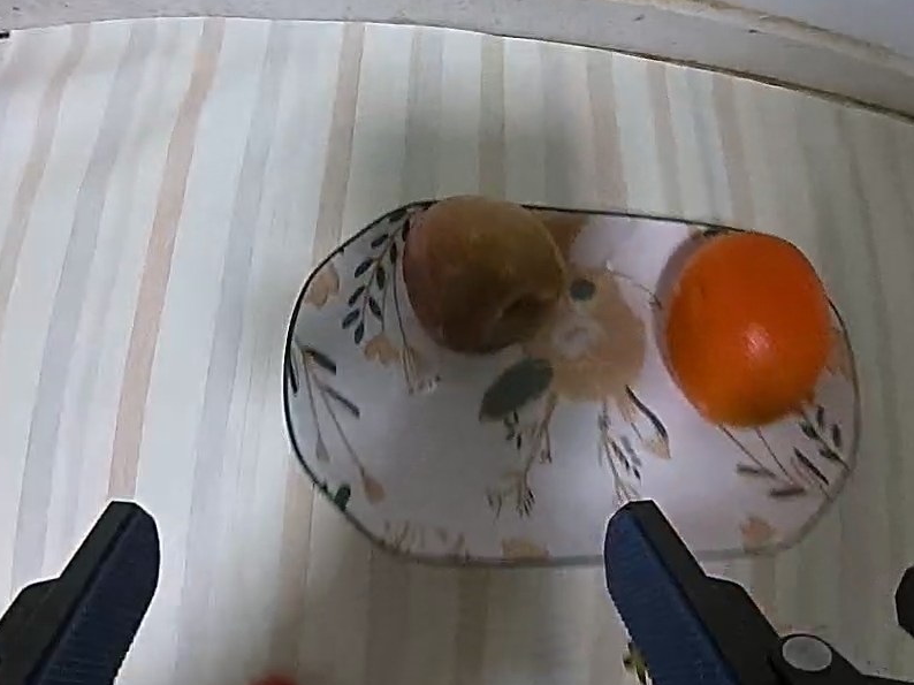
Operator: The brown pear near <480, 274> — how wide is it in reality?
Robot: 68mm
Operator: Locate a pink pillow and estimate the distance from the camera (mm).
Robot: This photo doesn't show any pink pillow.
Operator: Point to a flowered plate.
Robot: <363, 481>
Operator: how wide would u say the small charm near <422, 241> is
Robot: No small charm in view, so I can't say.
